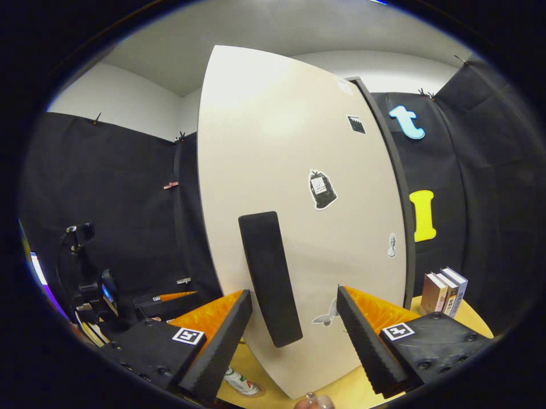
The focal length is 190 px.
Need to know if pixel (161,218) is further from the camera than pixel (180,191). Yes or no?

no

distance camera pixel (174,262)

About 983 mm from the camera.

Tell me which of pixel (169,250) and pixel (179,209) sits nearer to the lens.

Pixel (169,250) is nearer.

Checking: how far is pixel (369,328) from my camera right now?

Approximately 68 mm.

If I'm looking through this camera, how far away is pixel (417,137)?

Close to 745 mm.

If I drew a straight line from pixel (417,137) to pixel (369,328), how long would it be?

Roughly 1151 mm.

